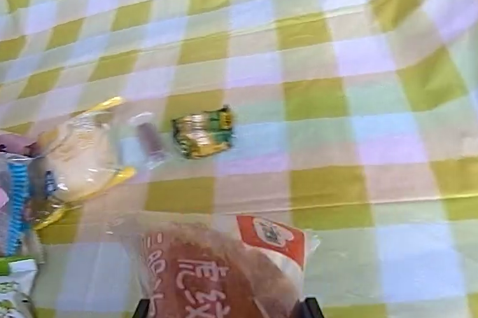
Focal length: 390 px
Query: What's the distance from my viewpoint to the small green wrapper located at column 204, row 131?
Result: About 30.7 cm.
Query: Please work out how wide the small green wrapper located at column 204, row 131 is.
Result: I'd say 4.9 cm.
